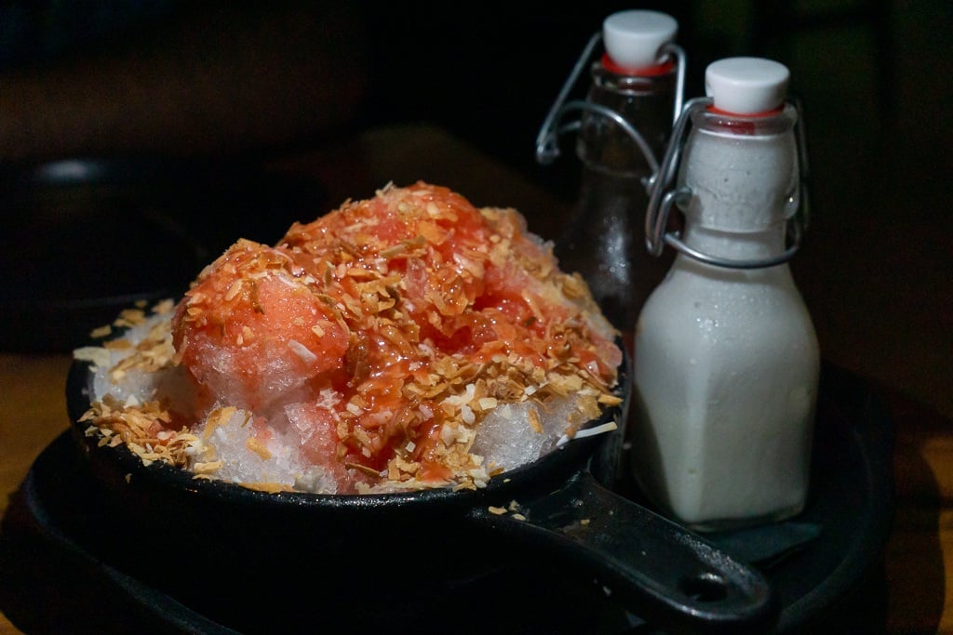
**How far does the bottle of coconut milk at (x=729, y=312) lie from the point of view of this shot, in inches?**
Somewhere near 18.5 in.

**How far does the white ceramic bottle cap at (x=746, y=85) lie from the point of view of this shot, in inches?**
Somewhere near 17.6 in.

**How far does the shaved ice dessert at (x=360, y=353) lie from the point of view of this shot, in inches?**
Somewhere near 16.9 in.

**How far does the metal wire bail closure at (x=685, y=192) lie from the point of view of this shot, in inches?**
Somewhere near 18.5 in.

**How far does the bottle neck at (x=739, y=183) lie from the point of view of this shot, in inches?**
Somewhere near 18.0 in.

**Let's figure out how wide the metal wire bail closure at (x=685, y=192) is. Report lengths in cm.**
I'd estimate 4.9 cm.

